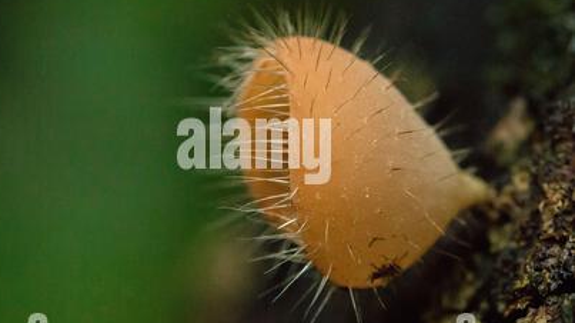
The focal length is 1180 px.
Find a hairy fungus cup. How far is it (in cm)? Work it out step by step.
Location: (367, 162)
Endpoints: (261, 33), (415, 259)
Size in pixels = sqrt((415 - 261)^2 + (259 - 33)^2) = 273 px
True size: about 1.8 cm
Depth = focal length * true size / size in pixels = 1180 * 1.8 / 273 = 7.8 cm
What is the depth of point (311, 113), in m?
0.07
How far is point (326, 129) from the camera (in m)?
0.08
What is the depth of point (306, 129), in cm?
7.6
